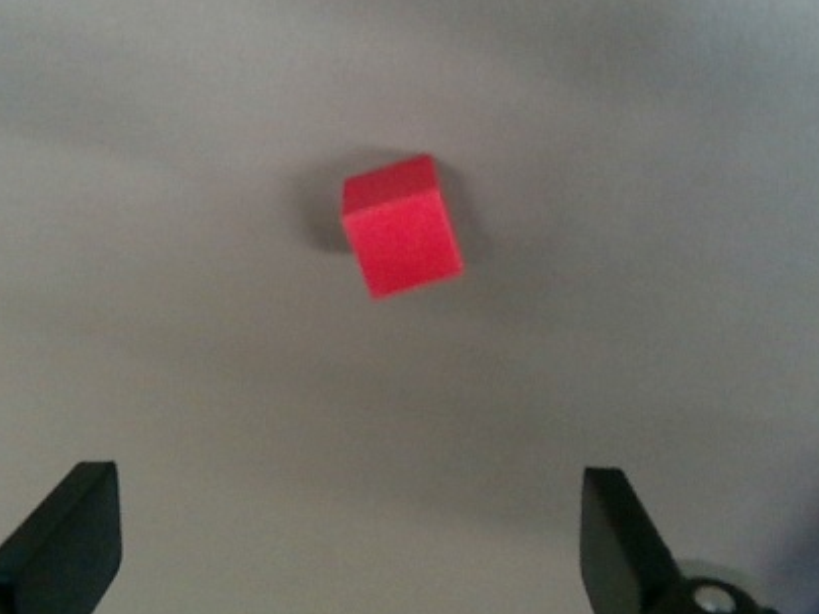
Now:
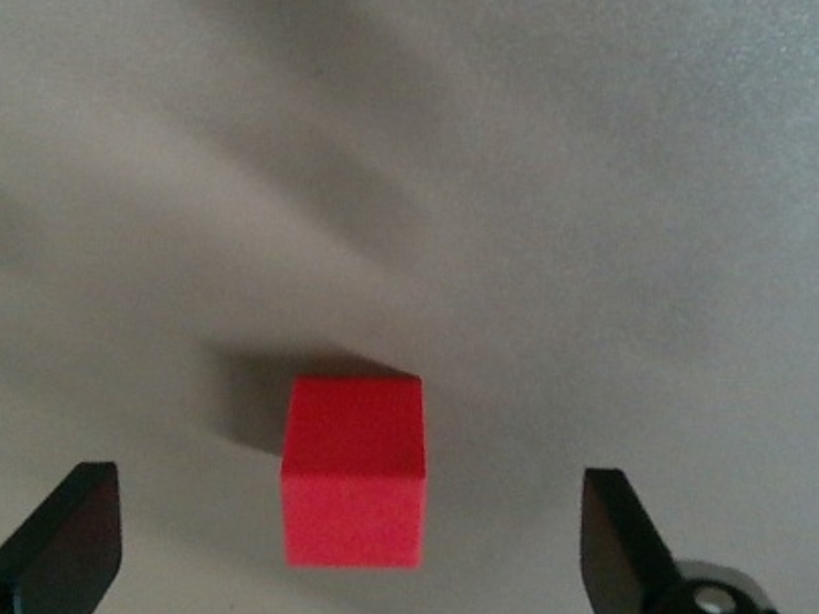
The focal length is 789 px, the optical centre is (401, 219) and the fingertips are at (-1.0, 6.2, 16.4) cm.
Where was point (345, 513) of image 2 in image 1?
[393, 229]
